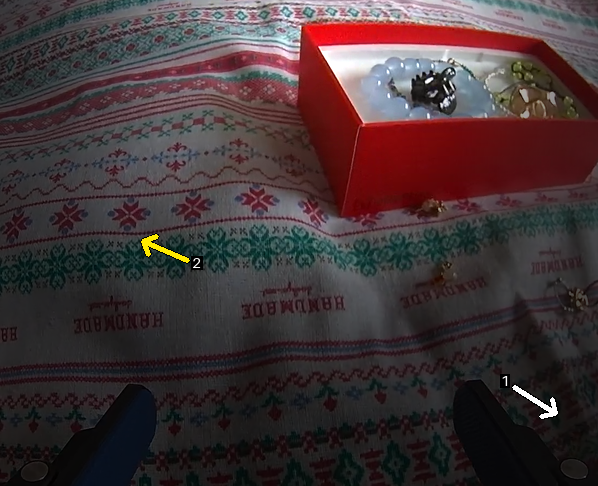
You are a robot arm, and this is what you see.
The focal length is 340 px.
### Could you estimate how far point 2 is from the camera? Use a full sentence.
Point 2 is at a depth of 157 mm.

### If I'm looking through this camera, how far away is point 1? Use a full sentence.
From where the picture was taken, point 1 is about 128 mm away.

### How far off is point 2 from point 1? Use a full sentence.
From point 1 to point 2 it is 188 mm.

